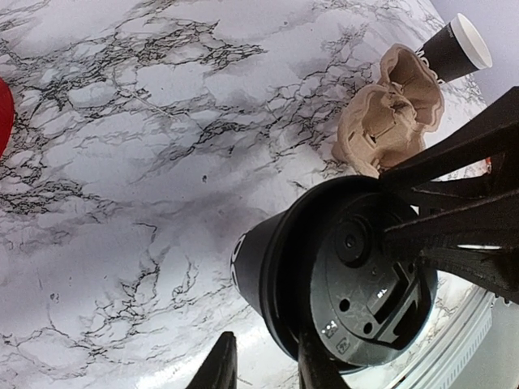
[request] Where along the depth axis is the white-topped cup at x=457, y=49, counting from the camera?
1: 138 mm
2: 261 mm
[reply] 2: 261 mm
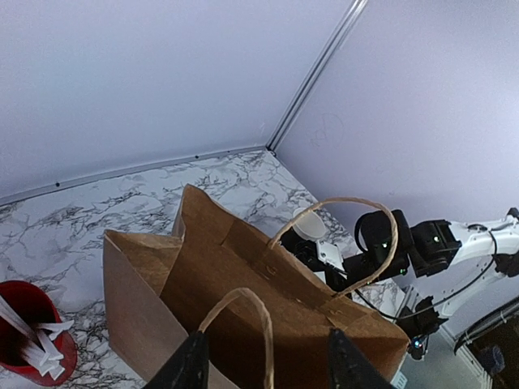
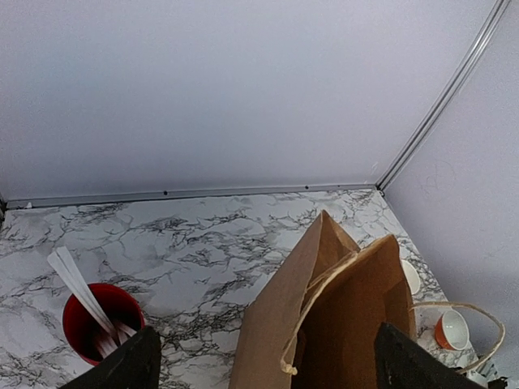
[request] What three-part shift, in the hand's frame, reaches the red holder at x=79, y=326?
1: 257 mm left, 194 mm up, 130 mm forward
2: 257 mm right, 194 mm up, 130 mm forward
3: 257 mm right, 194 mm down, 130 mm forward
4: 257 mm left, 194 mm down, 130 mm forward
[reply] 4: 257 mm left, 194 mm down, 130 mm forward
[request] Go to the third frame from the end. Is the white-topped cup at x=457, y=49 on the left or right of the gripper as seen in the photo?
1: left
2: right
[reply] 2: right
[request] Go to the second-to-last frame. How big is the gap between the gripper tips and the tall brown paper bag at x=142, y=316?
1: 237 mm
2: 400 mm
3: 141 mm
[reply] 3: 141 mm
